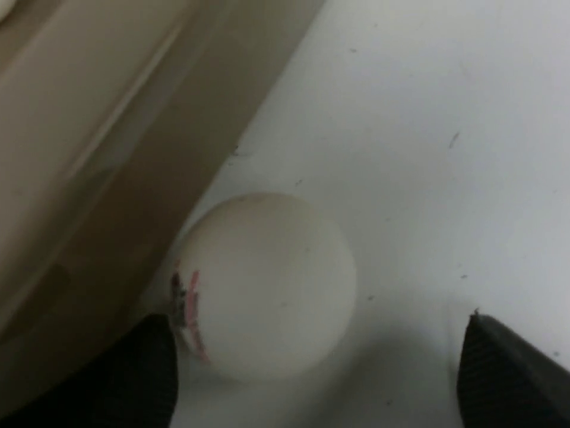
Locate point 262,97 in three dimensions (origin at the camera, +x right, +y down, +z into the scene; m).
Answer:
(-0.007, -0.035, 0.160)

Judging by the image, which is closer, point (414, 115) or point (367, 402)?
point (367, 402)

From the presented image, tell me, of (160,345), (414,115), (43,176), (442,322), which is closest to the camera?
(43,176)

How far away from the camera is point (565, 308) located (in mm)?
130

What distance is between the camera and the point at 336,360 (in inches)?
5.15

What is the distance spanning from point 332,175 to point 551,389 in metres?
0.085

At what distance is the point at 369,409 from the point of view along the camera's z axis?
125 millimetres

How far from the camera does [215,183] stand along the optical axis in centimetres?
15.5

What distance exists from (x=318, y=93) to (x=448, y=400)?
96mm

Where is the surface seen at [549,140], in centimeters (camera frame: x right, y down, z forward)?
(7.5, -2.1, 15.0)

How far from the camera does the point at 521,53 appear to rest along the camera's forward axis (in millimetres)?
164

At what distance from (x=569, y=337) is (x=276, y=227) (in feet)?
0.253

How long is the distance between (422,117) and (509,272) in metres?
0.052

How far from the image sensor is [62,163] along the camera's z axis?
0.210ft

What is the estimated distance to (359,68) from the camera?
0.169 m

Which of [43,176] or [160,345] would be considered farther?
[160,345]

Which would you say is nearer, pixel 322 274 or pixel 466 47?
pixel 322 274

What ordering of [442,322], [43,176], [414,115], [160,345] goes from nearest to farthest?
[43,176] < [160,345] < [442,322] < [414,115]

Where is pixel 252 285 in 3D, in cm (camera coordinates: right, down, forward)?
(-0.6, 1.4, 10.4)

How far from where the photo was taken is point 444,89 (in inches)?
6.35

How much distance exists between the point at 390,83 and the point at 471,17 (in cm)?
3.6

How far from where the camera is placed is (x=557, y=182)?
0.144m

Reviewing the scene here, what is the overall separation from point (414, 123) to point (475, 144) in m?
0.019
